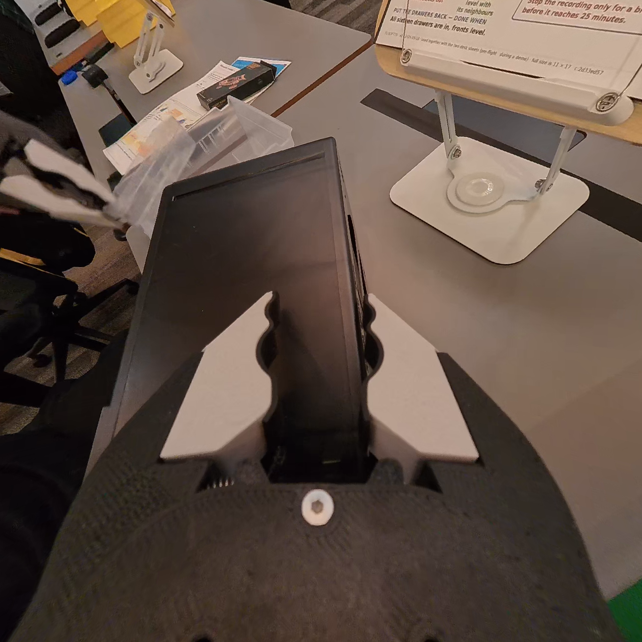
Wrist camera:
Is the point at (282, 75) nearer the camera than the point at (253, 229), or is it the reverse?
Answer: The point at (253, 229)
Is the point at (43, 521) nearer the camera than the point at (404, 135), or is it the reverse?
Answer: The point at (43, 521)
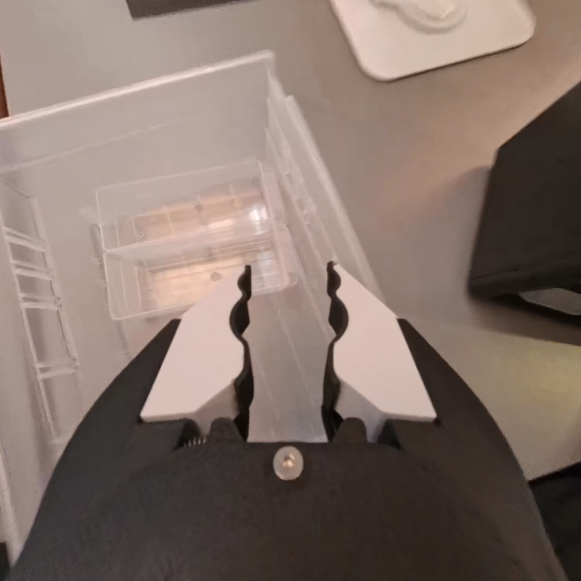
Is the point at (257, 84) nearer the camera than the point at (69, 66), or is it the reverse?
Answer: The point at (257, 84)
Is the point at (286, 390) nearer the camera than the point at (45, 16), or is it the reverse?
Answer: The point at (286, 390)
